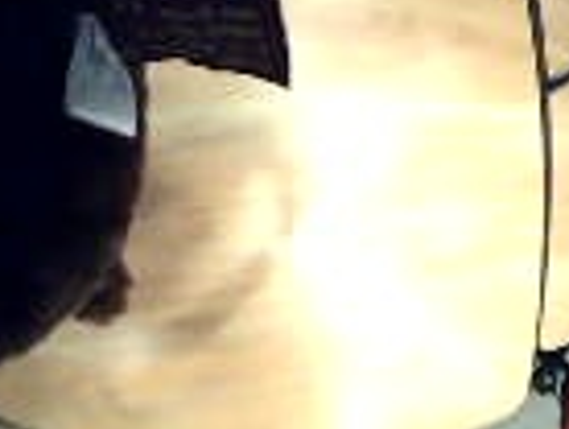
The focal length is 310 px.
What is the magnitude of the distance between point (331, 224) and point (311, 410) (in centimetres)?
15.7

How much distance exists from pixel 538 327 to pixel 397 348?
0.785 ft

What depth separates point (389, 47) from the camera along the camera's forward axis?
21.3 cm

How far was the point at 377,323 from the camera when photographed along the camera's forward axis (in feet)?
0.757

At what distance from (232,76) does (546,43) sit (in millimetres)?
364

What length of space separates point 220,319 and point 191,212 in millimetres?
79

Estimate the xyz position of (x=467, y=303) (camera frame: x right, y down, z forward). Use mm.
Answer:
(157, 80, 232)

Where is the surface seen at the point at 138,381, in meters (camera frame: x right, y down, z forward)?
(-0.125, 0.128, 0.229)

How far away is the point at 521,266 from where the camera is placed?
0.231 m

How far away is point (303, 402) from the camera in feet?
0.770

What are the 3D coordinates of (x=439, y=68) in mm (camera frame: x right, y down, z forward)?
(117, -122, 214)

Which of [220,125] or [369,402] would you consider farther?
[369,402]

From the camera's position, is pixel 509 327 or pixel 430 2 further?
pixel 509 327

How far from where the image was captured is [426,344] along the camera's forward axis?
0.234 meters

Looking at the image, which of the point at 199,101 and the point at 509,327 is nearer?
the point at 199,101

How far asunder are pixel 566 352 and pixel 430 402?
132.7 centimetres

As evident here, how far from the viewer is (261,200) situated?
220 millimetres

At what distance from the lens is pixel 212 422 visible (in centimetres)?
23.3

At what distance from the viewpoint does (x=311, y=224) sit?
22.3cm

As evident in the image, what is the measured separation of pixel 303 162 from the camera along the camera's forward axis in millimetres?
219

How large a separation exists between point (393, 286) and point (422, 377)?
96 mm
